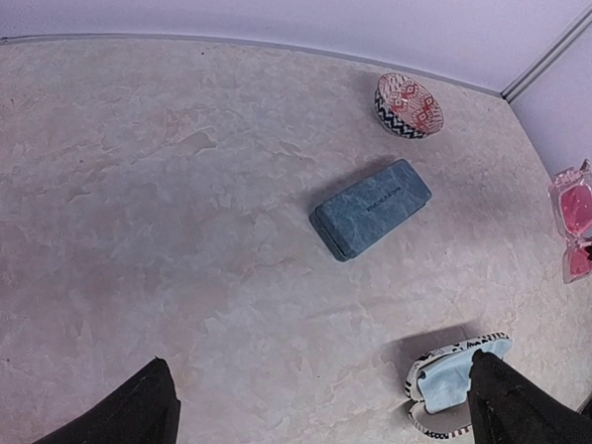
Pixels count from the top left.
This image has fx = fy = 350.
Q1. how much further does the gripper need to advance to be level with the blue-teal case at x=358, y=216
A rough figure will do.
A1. 27 centimetres

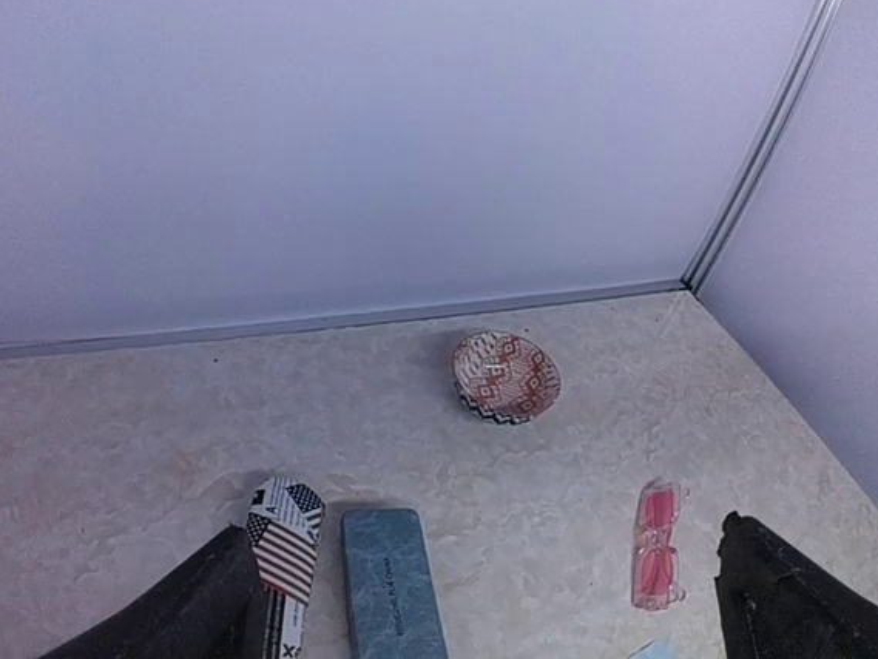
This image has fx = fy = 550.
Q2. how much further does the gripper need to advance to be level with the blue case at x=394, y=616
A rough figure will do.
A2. 15 centimetres

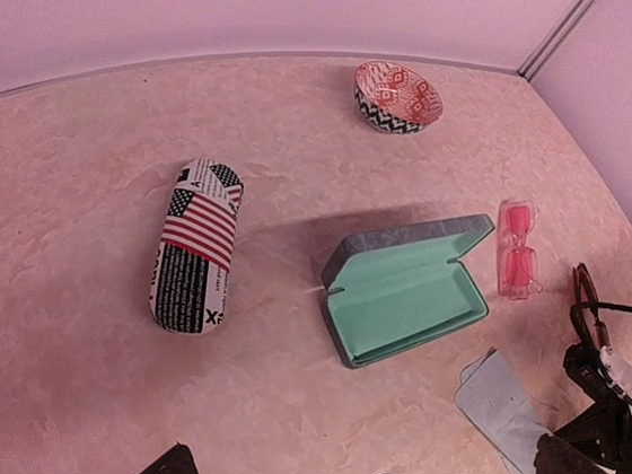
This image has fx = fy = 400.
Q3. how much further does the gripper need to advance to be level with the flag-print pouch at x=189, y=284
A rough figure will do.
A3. 18 centimetres

